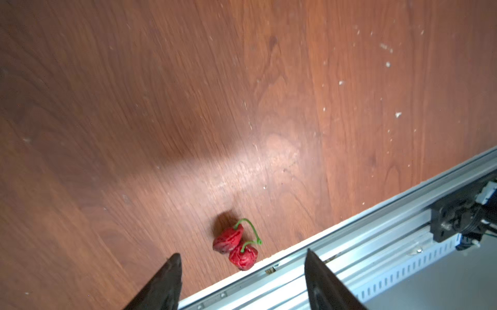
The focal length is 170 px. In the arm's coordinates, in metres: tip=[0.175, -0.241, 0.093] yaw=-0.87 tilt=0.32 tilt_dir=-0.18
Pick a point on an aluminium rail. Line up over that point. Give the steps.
Aluminium rail: at (349, 255)
Going straight down, the gripper lands at: (222, 192)
Error right in the image ≈ 0.181 m
Error up in the image ≈ -0.116 m
Image right, in the arm's axes = (cos(yaw), sin(yaw)) = (cos(-0.87), sin(-0.87)) = (0.645, -0.764)
Image up, in the arm's axes = (-sin(yaw), cos(yaw)) = (0.764, 0.645)
Move = error right × image right + error up × image up = 0.181 × (0.645, -0.764) + (-0.116) × (0.764, 0.645) = (0.028, -0.213) m
New position = tip + move = (0.175, -0.241) + (0.028, -0.213) = (0.203, -0.454) m
Length of the move = √(0.028² + (-0.213)²) = 0.215 m
Lined up already (within 0.02 m)? 0.215 ≥ 0.02, so no
